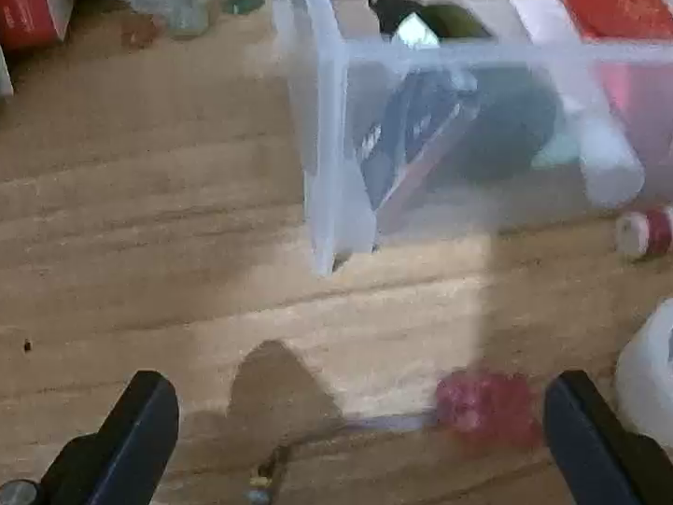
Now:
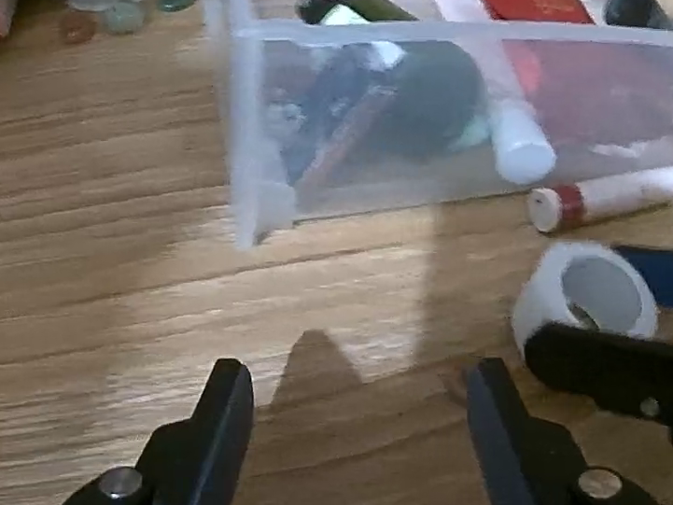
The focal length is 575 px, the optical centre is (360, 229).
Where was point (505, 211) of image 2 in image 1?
[592, 237]
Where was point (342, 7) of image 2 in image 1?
[419, 16]
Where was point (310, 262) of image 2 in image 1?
[389, 289]
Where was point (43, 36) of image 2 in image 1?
[102, 40]
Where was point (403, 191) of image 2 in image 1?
[488, 215]
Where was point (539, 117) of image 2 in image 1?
[629, 138]
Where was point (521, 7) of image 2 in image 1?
[606, 11]
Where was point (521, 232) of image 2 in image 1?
[607, 259]
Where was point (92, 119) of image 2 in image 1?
[156, 129]
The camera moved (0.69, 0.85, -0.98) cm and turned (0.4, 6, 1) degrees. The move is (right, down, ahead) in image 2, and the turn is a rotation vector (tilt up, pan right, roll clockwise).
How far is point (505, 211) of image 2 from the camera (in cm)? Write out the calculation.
Match in image 1: (592, 237)
Lens distortion: too large to triangulate
Estimated depth ≈ 20.4 cm
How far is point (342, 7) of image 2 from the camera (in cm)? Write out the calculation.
Match in image 1: (419, 16)
Lens distortion: too large to triangulate
Estimated depth ≈ 19.5 cm
